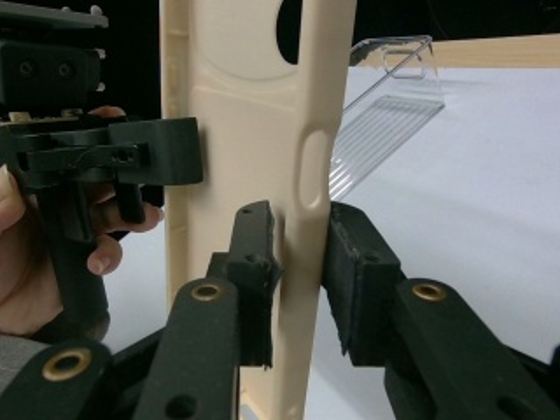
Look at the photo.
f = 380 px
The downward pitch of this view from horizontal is 34°.
